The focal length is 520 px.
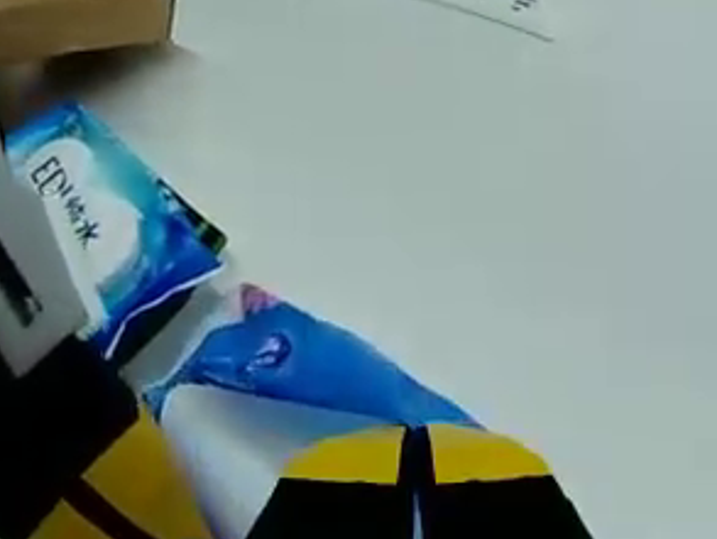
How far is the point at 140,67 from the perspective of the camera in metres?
0.34

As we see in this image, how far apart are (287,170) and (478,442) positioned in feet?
0.65

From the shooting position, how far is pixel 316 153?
0.875 ft

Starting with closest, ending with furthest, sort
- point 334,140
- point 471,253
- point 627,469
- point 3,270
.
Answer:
point 3,270, point 627,469, point 471,253, point 334,140

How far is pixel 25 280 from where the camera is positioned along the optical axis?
86 millimetres

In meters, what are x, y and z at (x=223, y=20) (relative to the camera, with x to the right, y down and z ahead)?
(-0.111, -0.191, 0.362)

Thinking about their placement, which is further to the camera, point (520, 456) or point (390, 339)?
point (390, 339)

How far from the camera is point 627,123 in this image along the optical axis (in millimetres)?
247

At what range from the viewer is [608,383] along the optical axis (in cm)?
17.9

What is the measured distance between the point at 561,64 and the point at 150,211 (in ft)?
0.81

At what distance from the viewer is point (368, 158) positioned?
26.0cm

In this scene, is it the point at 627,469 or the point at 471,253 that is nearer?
the point at 627,469

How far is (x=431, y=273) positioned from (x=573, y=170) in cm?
9.2

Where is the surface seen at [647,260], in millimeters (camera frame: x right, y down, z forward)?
(127, -1, 203)

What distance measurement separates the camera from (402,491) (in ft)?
0.27

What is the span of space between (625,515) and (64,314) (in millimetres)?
180

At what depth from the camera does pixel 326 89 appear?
29.5cm
